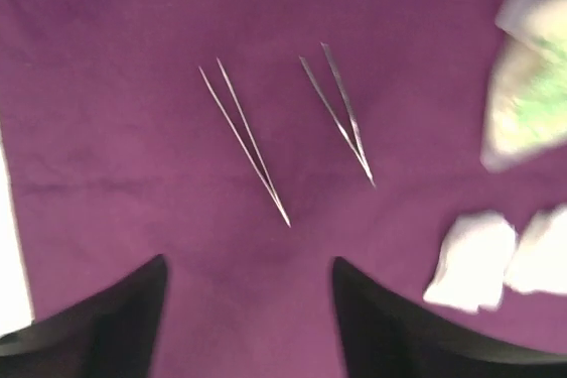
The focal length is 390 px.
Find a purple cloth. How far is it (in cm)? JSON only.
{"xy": [129, 167], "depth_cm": 24.4}
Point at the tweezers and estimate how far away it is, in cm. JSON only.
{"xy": [263, 174], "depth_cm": 26.1}
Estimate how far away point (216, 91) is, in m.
0.234
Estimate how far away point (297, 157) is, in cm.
26.0
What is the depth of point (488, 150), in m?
0.271
